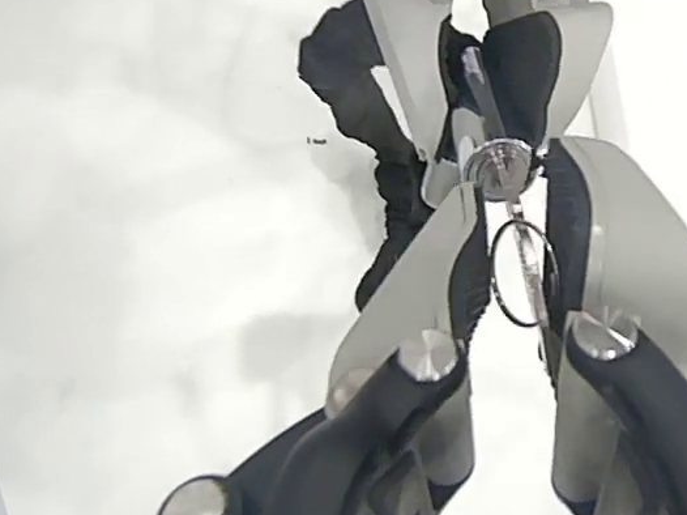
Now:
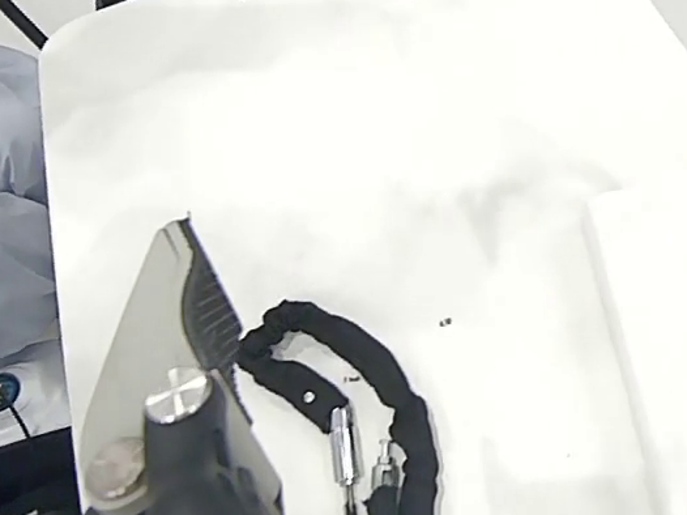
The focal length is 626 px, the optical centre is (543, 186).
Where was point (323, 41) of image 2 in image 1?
out of view
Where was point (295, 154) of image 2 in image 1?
out of view
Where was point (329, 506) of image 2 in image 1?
[289, 274]
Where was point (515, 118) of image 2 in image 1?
out of view
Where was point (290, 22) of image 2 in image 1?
out of view
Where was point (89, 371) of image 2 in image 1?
out of view
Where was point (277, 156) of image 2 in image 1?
out of view
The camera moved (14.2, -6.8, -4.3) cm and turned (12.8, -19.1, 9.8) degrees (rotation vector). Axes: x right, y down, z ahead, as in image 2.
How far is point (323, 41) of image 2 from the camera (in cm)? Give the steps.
In image 1: out of view, so can't triangulate
Depth by eye ≈ 61.6 cm
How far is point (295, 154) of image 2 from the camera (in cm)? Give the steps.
In image 1: out of view, so can't triangulate
Depth by eye ≈ 55.8 cm
